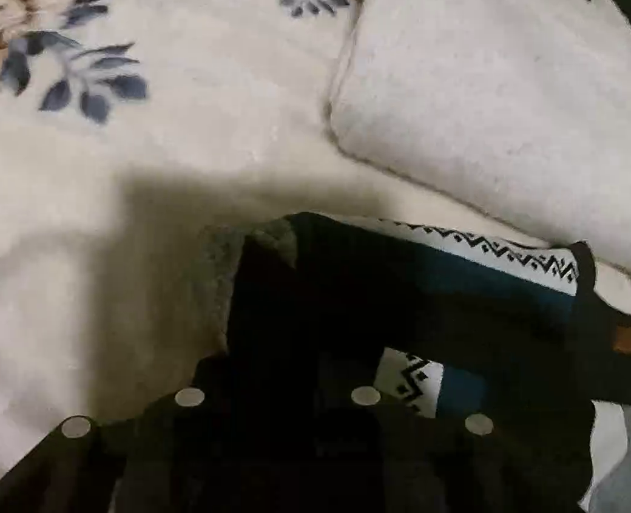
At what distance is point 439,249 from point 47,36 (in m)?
0.20

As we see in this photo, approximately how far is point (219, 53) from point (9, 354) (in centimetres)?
14.8

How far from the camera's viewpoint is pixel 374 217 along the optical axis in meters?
0.15

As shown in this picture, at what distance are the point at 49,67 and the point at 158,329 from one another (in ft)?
0.40

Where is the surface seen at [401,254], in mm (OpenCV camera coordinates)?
(31, -1, 134)

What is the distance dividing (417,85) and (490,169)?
4.6 centimetres

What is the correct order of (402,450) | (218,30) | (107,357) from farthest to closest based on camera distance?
(218,30), (107,357), (402,450)

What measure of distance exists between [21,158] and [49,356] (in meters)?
0.07

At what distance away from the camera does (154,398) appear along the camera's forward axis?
4.16 inches

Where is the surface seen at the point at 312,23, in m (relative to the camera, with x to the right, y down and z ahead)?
(0.001, -0.117, 0.163)

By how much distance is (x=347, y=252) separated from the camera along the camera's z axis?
0.13m

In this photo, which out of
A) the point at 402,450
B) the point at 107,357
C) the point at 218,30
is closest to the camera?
the point at 402,450

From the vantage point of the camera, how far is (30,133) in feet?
0.35

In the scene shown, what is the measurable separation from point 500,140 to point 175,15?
157 millimetres

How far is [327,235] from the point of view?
0.13 metres

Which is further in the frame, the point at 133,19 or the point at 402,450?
the point at 133,19

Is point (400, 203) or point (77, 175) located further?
point (400, 203)

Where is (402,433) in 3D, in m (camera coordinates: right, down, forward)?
(0.021, 0.042, 0.079)

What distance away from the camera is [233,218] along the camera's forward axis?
129 millimetres

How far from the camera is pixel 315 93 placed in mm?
153

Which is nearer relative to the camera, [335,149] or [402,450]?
[402,450]

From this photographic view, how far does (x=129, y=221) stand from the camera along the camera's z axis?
116mm

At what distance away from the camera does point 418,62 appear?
128 millimetres
